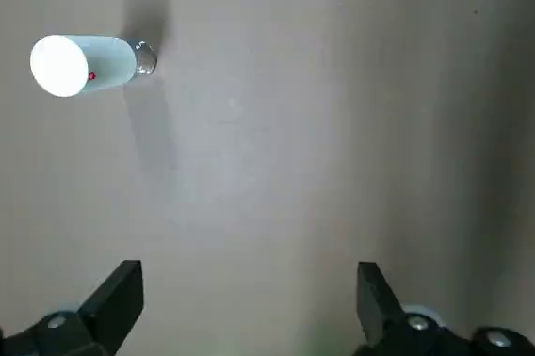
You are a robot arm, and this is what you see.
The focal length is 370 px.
* **the pot @ [86, 64] L-R distance from jaws:** Left 174 mm.
* **TCP to the pot @ [86, 64] along tool axis:** 205 mm.
